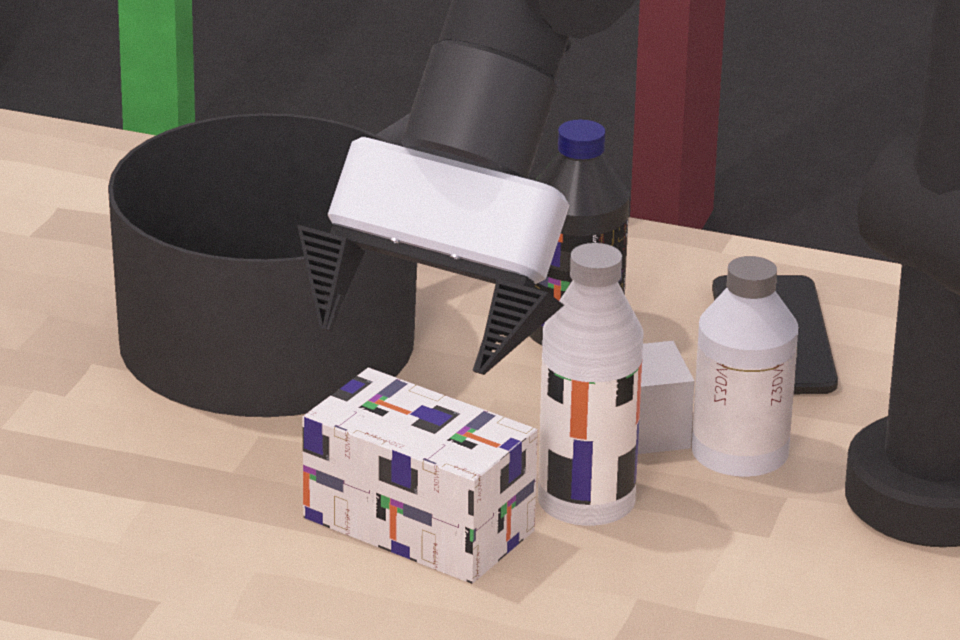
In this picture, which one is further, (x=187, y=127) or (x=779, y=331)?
(x=187, y=127)

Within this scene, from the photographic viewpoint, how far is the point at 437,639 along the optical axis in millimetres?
1998

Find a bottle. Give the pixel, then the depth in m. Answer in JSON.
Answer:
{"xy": [745, 374], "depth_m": 2.114}

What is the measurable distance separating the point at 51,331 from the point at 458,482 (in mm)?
392

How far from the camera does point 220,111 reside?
4.057 meters

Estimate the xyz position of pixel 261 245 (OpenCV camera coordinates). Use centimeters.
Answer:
(-14.8, -5.1, 235.6)

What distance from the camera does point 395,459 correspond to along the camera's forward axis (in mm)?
2036

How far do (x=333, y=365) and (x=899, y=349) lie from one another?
36.6 centimetres

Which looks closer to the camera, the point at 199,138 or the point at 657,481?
the point at 657,481

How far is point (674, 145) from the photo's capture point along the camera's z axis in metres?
3.657

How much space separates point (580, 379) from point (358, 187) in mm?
329

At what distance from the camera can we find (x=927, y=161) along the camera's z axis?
6.542ft

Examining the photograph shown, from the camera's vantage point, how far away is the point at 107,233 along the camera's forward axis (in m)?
2.402

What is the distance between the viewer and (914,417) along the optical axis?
6.796ft

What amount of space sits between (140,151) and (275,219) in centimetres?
12.2

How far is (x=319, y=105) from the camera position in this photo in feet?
13.369

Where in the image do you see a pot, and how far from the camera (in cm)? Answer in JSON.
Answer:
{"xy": [247, 307], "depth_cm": 215.7}

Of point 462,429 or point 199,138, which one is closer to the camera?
point 462,429

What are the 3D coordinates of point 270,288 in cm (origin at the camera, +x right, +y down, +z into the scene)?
(-13.0, -1.9, 215.0)
